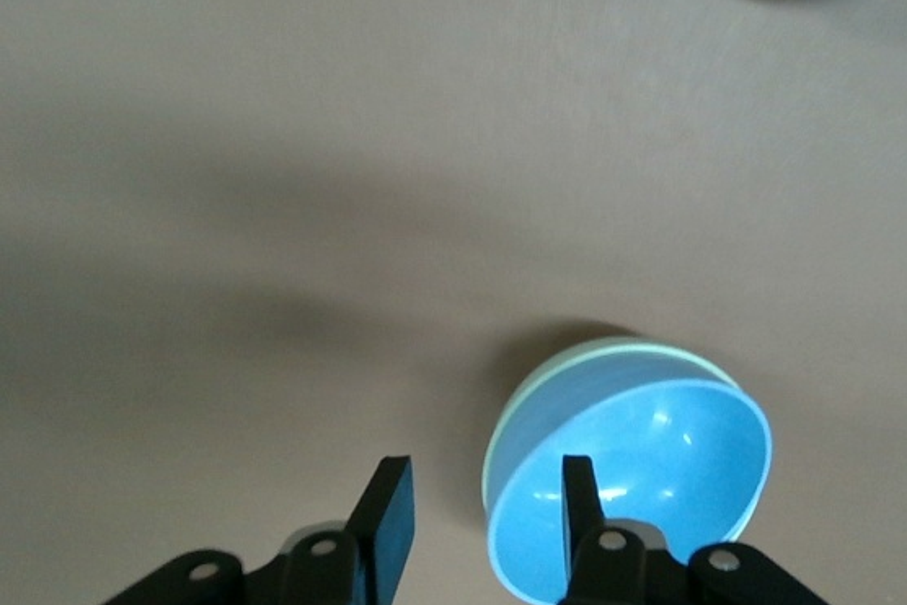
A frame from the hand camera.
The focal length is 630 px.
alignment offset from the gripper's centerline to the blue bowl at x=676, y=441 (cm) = 8.5 to the right, then 4.7 down
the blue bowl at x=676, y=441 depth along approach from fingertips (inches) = 6.0
